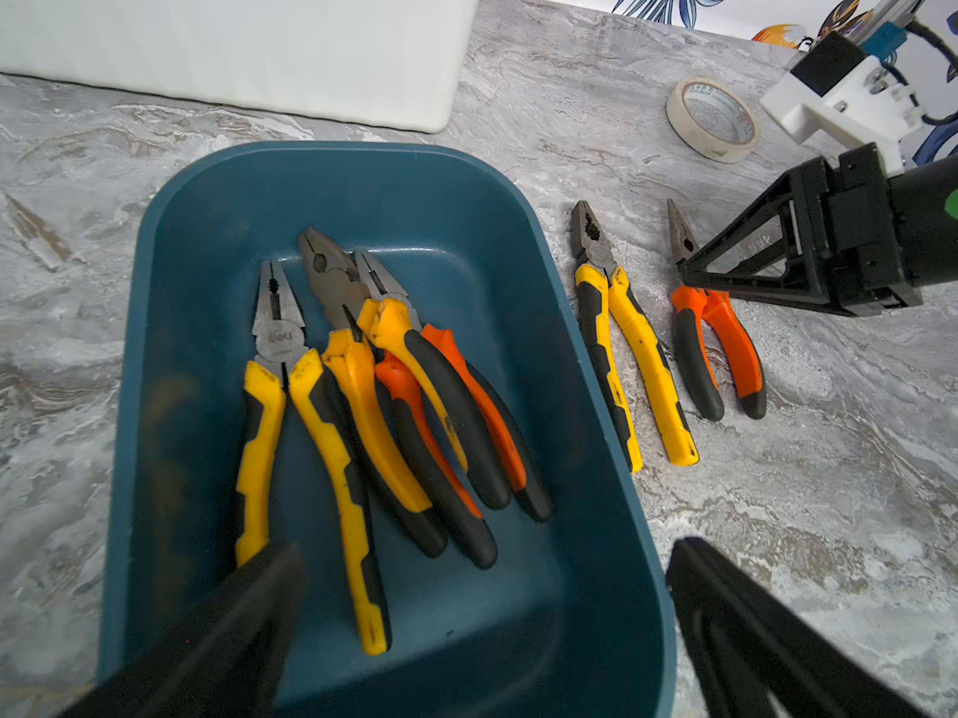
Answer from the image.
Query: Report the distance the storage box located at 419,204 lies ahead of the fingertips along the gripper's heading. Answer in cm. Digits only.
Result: 17.2
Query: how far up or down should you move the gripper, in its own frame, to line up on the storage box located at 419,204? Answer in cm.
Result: up by 4.9
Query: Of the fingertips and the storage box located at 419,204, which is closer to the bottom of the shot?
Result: the fingertips
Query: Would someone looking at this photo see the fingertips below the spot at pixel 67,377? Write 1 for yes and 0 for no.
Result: 1
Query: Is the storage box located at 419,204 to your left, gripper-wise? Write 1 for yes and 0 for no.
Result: 1
